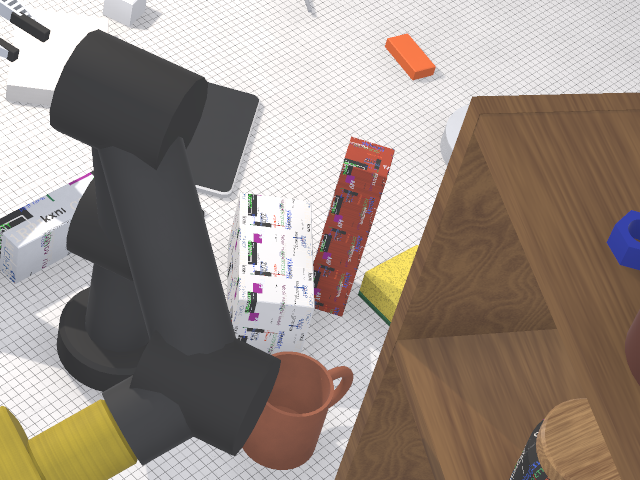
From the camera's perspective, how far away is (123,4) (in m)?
1.791

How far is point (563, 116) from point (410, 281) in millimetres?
188

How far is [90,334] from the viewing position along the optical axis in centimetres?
146.3

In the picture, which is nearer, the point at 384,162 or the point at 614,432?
the point at 614,432

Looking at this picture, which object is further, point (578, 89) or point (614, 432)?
point (578, 89)

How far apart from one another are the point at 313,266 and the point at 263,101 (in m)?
0.288

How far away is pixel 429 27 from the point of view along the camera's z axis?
1.913 meters

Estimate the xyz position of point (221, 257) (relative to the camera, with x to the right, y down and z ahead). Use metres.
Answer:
(-0.095, 0.017, 1.609)

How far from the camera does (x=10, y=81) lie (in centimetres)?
168.2

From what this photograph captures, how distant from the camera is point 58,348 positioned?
1.481 meters

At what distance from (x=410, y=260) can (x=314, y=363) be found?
0.210m

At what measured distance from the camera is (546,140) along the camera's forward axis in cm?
107.5

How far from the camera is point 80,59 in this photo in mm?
1185

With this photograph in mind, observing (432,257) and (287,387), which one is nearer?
(432,257)

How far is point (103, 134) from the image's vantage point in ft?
3.900

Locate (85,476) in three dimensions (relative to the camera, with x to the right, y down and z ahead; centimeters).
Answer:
(-17.0, 17.1, 120.9)

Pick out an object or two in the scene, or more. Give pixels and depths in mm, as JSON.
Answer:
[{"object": "box", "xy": [271, 272], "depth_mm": 1509}, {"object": "mug", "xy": [295, 395], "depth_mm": 1481}]

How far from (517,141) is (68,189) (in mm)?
609
